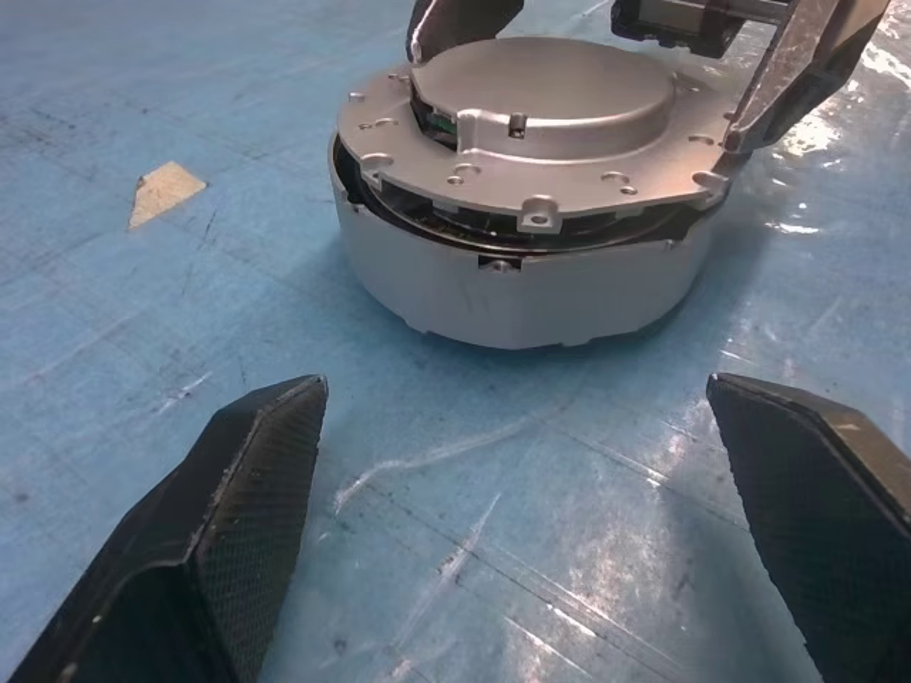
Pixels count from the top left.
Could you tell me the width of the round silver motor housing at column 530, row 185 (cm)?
7.8cm wide.
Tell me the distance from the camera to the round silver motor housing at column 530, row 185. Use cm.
10.2cm.
